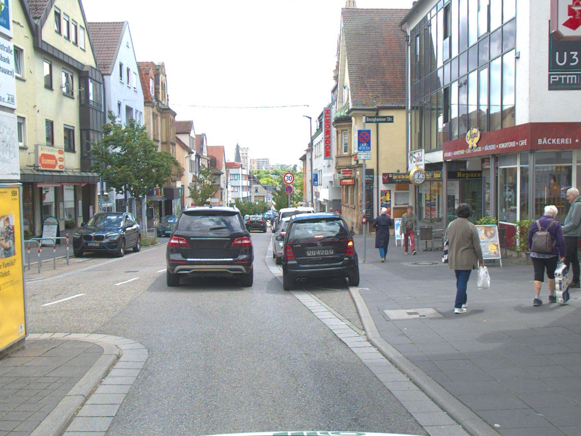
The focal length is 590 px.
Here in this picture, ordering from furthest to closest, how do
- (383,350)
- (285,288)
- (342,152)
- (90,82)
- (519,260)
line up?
1. (342,152)
2. (90,82)
3. (519,260)
4. (285,288)
5. (383,350)

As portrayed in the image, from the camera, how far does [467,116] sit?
23274 millimetres

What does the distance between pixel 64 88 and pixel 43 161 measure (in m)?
6.56

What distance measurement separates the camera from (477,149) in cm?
2002

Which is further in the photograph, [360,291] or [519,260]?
[519,260]

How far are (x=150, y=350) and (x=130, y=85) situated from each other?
39677mm

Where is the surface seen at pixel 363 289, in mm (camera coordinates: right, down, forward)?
(1487, 1397, 11980)

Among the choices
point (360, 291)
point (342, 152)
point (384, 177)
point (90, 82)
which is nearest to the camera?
point (360, 291)

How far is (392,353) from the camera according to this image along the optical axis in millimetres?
6692

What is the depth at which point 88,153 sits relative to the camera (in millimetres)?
29618

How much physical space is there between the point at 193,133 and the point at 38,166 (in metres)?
53.6

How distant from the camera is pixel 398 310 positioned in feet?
30.4

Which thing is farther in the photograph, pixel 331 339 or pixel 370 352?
pixel 331 339

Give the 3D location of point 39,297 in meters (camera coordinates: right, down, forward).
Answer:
(-4.91, 1.49, 11.46)

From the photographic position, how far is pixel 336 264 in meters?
12.4

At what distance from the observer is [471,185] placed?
27385 mm

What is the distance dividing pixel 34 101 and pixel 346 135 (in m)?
19.9

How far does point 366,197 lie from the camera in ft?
116

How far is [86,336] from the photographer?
746 cm

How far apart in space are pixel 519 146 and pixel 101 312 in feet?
41.2

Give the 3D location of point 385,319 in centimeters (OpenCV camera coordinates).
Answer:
(142, 144, 873)

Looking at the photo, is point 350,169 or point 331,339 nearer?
point 331,339

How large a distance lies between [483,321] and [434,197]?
2854 centimetres
